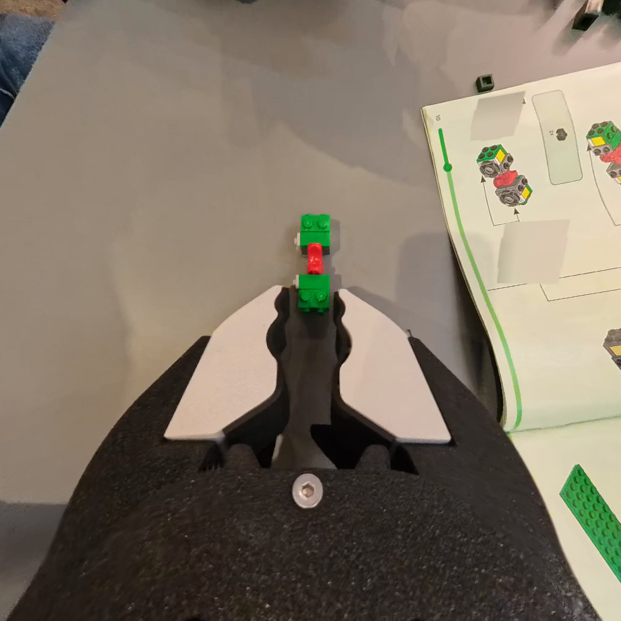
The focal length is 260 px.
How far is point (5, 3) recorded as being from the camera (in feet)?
3.295

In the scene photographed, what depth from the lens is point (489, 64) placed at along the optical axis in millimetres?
155

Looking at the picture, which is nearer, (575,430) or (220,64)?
(575,430)

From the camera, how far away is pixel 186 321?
0.159m

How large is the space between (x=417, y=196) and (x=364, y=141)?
0.047m

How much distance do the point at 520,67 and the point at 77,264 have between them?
296 mm

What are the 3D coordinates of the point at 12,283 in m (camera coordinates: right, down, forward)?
(-0.194, -0.018, 0.169)

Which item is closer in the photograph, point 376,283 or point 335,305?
point 335,305

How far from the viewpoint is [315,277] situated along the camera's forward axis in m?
0.134

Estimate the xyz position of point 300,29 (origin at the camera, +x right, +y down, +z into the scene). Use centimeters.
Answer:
(-0.6, -17.9, 16.7)

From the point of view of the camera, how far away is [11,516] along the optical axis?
158 mm

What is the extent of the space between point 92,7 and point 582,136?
0.324m

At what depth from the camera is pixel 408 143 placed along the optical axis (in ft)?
0.513

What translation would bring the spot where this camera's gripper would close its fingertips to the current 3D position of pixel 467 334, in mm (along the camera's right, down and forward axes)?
(88, 23, 3)

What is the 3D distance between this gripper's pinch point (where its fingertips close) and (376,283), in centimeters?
4.0

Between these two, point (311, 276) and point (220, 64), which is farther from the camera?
point (220, 64)

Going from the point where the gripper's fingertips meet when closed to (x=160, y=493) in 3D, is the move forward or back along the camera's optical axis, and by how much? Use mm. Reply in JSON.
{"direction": "back", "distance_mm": 91}

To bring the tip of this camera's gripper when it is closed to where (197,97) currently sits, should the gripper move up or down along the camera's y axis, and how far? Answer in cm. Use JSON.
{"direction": "up", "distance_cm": 12.9}

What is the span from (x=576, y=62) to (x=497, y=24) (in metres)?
0.051

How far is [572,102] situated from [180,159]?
0.235m

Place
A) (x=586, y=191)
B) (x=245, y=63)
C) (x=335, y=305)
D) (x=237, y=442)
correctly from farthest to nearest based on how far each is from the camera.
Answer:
(x=245, y=63)
(x=586, y=191)
(x=335, y=305)
(x=237, y=442)

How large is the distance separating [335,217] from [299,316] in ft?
0.208

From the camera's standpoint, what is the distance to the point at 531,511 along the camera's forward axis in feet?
0.165

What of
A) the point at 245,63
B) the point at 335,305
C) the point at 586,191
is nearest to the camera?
the point at 335,305

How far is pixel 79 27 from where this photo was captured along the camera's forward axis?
0.586 ft

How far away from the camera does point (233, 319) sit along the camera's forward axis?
10.2cm

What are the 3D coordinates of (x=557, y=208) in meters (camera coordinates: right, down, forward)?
(0.138, -0.057, 0.145)
